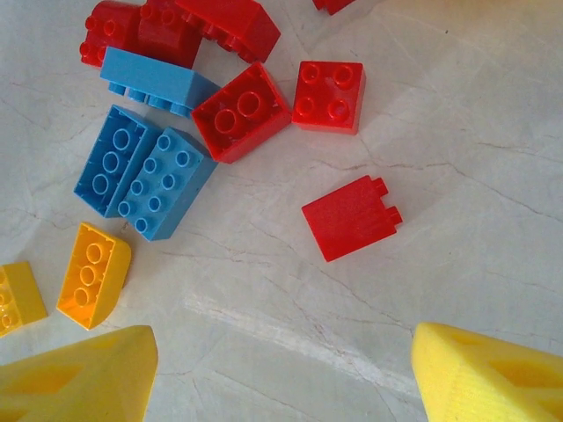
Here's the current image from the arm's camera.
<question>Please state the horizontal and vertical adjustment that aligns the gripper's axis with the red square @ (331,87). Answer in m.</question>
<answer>Right by 0.024 m, up by 0.053 m.</answer>
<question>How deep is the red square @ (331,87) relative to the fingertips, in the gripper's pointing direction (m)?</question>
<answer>Around 0.111 m.</answer>
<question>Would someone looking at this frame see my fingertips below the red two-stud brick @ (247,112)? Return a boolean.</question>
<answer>True.</answer>
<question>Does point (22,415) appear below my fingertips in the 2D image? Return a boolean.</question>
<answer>True.</answer>
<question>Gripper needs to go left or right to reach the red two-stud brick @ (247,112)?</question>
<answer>Left.</answer>
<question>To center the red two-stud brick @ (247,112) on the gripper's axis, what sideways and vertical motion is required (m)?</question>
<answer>Left by 0.018 m, up by 0.039 m.</answer>
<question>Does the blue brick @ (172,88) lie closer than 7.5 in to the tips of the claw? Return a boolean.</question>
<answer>True</answer>
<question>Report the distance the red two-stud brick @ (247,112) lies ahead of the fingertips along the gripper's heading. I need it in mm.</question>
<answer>Around 120 mm.</answer>
